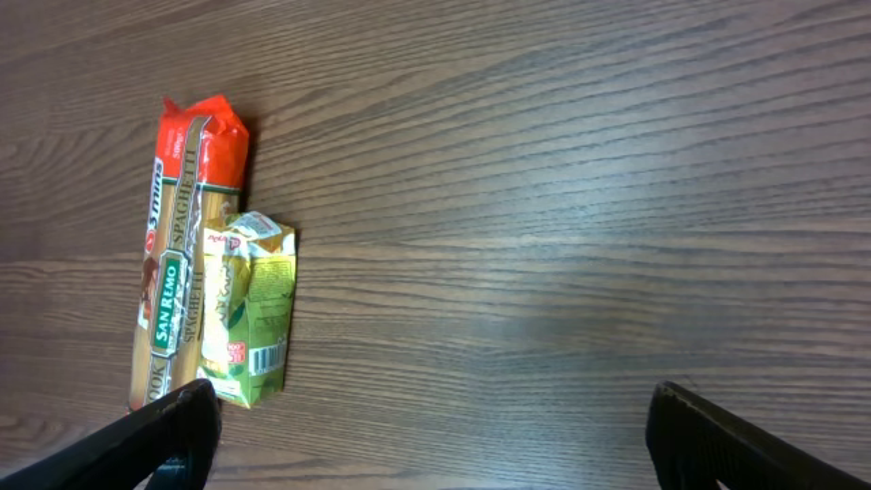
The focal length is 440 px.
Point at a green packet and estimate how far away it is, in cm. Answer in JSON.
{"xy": [249, 245], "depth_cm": 31.5}
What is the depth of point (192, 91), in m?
0.376
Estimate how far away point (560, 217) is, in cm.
27.9
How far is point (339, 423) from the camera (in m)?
0.331
